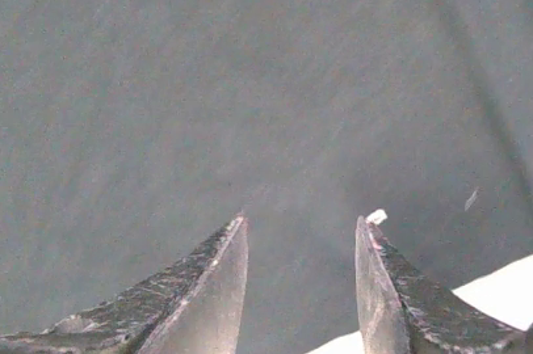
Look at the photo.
quick check: the dark cloth located at <145, 49> left or right of the tool tip
A) left B) right
A) left
What's the remaining forward stroke to the dark cloth located at <145, 49>?
A) 182 millimetres B) 86 millimetres
B) 86 millimetres
